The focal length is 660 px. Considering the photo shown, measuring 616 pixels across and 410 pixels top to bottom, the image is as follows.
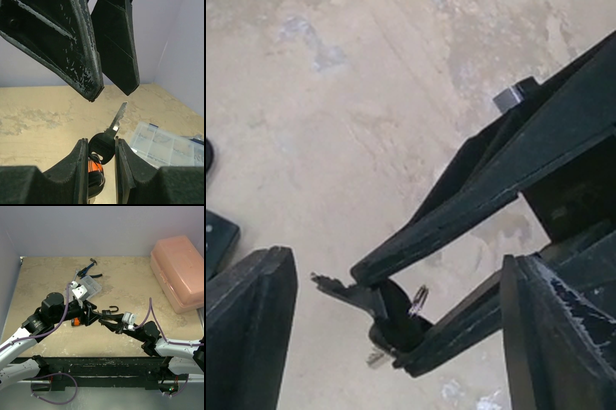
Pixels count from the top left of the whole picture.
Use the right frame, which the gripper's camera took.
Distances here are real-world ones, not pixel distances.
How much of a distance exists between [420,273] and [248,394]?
330 mm

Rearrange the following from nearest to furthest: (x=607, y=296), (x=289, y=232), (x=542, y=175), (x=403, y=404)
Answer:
(x=542, y=175) < (x=403, y=404) < (x=289, y=232) < (x=607, y=296)

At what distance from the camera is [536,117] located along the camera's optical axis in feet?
0.61

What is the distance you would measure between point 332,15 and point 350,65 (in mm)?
48

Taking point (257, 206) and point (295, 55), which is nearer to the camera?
point (257, 206)

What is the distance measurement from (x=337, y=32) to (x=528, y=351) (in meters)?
0.43

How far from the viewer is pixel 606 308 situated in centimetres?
45.8

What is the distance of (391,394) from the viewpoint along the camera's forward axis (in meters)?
0.40

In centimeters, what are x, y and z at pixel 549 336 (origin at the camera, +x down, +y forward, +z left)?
(1.9, 9.6, -2.0)

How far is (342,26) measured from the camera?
0.51 meters

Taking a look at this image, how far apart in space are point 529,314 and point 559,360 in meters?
0.02

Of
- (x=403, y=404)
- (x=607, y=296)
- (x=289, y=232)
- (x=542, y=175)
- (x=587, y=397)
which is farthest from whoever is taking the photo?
(x=607, y=296)

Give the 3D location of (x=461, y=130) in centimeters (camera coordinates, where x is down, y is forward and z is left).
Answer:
(-5.6, 48.9, -3.8)

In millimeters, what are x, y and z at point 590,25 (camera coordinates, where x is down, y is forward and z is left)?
(-158, 561, -158)

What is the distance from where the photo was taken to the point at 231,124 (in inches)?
17.78

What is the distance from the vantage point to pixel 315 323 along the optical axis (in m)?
0.41

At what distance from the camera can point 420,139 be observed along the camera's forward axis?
47.9 centimetres

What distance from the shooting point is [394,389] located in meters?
0.41

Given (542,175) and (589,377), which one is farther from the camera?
(542,175)

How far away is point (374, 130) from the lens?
0.47 meters

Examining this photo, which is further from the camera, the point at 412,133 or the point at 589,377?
the point at 412,133

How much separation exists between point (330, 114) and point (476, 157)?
0.876 ft

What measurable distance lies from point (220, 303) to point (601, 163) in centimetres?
11.8
